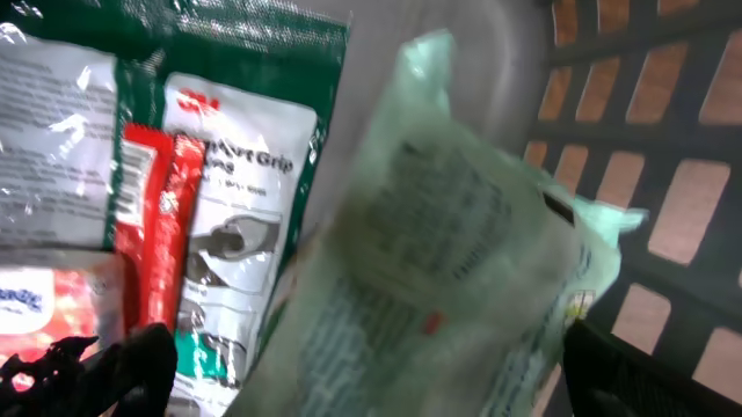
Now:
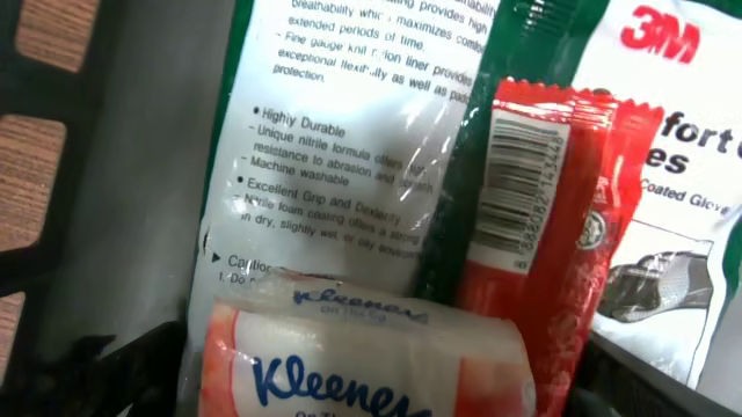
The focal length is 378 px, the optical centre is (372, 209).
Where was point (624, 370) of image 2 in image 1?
on the gripper
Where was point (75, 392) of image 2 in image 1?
on the gripper
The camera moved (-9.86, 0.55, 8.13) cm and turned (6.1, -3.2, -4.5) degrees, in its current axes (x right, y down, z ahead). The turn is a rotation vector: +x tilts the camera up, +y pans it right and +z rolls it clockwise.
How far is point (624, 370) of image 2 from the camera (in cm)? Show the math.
Same point in image 1: it moves with the camera, so can't triangulate
Estimated depth: about 6.7 cm
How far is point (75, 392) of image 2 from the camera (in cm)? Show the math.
Same point in image 1: it moves with the camera, so can't triangulate
Estimated depth: about 6.0 cm
